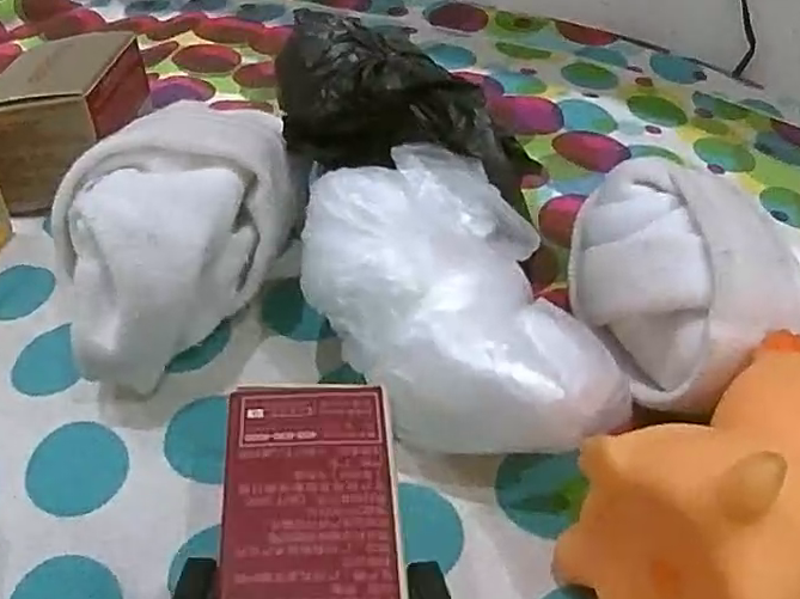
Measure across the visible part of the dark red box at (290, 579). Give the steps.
Physical span: about 2.8 cm
Edges: (217, 581), (406, 576)
Span in pixels = sqrt((406 - 217)^2 + (581 - 576)^2) = 189 px
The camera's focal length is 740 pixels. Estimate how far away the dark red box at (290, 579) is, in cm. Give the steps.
Distance from the camera = focal length * physical span / span in pixels = 740 * 2.8 / 189 = 11.0 cm
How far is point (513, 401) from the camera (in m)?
0.131
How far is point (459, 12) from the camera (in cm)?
31.1
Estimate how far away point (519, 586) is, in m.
0.134
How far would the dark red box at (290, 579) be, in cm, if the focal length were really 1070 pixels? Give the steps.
Distance from the camera = focal length * physical span / span in pixels = 1070 * 2.8 / 189 = 15.9 cm
